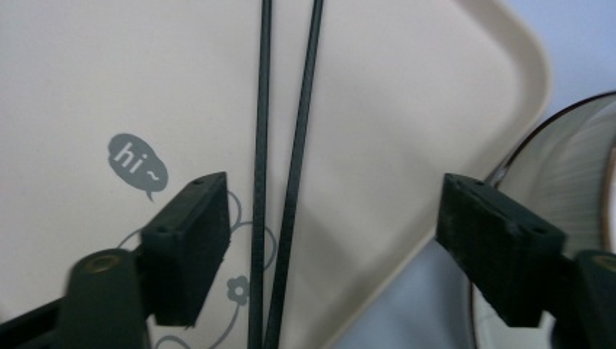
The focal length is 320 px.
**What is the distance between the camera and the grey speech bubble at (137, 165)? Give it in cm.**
14.2 cm.

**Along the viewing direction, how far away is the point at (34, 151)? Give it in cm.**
13.9 cm.

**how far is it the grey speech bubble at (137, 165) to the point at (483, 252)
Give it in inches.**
5.4 in.

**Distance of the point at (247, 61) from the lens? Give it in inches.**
6.0 in.

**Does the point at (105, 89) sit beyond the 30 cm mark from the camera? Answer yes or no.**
No.

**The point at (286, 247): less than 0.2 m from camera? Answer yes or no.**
Yes.

